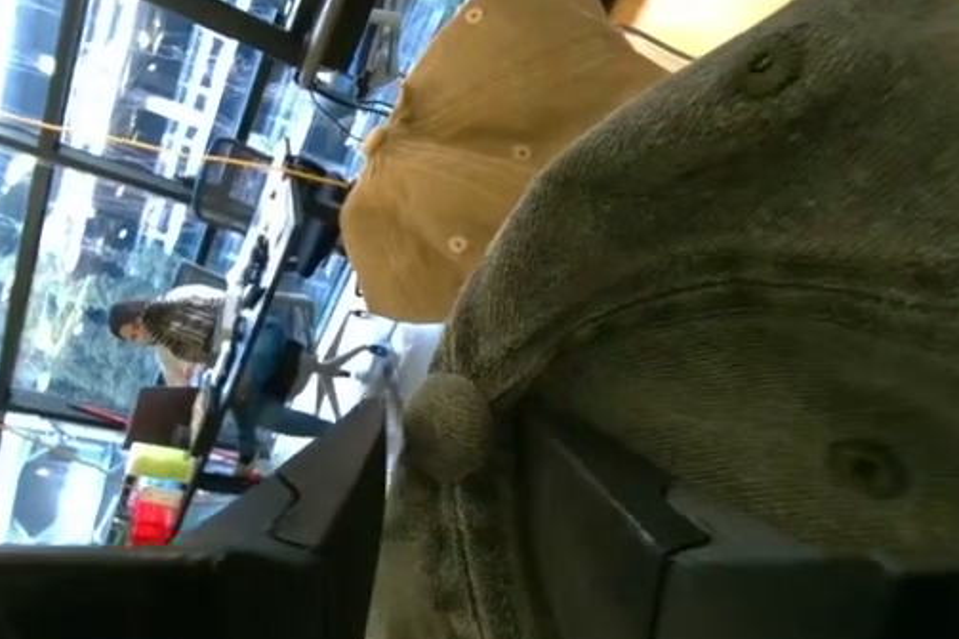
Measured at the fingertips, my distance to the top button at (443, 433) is 0.012 meters.
